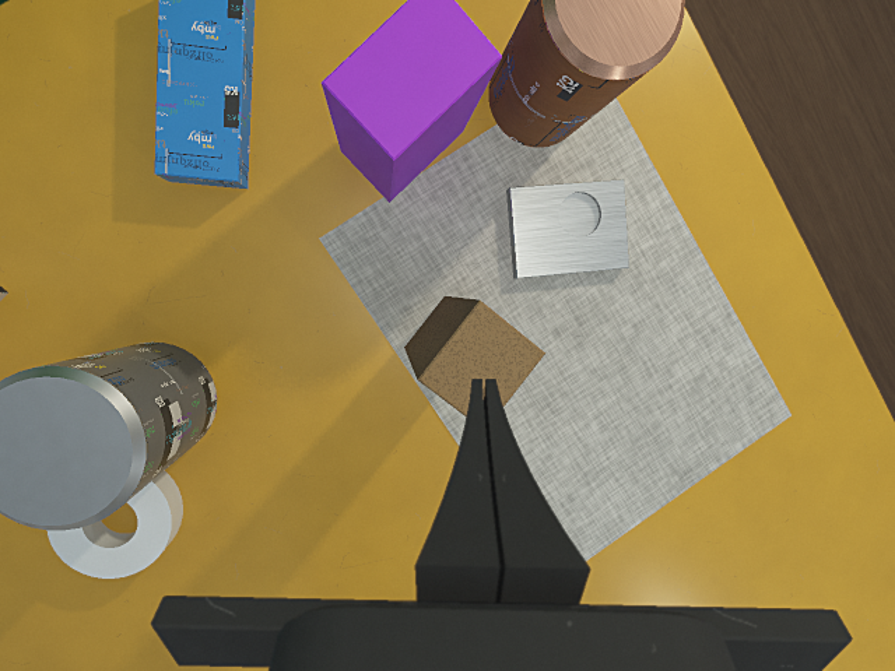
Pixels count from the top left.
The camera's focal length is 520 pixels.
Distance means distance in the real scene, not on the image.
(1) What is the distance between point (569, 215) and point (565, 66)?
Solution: ~126 millimetres
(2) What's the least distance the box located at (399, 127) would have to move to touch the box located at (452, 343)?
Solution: ~71 millimetres
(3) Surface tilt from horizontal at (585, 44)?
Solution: ~1 deg
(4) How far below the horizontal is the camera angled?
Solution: ~81 deg
